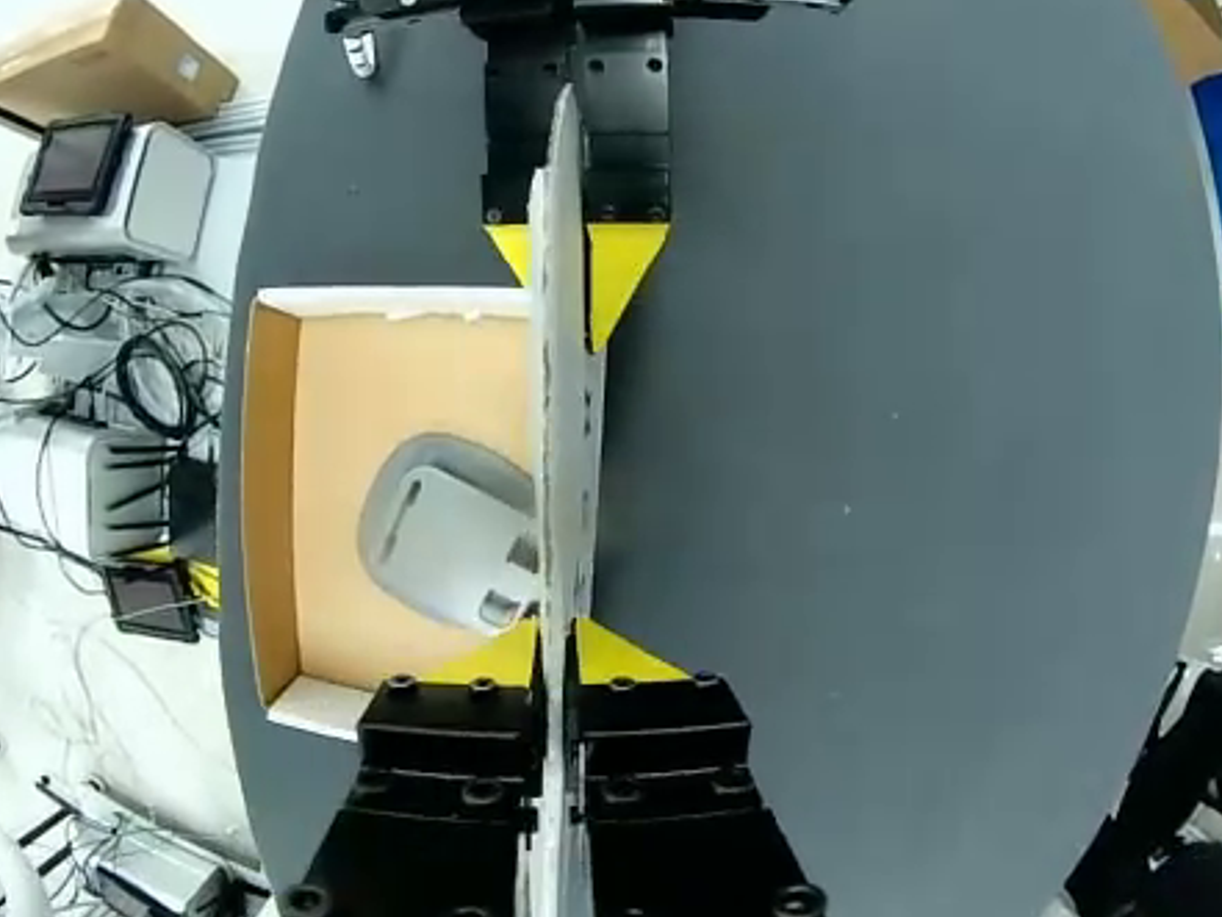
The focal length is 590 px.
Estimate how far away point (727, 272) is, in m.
0.251
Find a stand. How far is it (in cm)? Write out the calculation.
Position in the image: (450, 538)
Endpoints: (447, 436), (447, 621)
Size in pixels = 621 - 436 = 185 px
Real size ≈ 8.3 cm
Distance from the camera = focal length * real size / size in pixels = 590 * 8.3 / 185 = 26.5 cm
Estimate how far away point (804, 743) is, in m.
0.255
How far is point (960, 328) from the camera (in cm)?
24.5
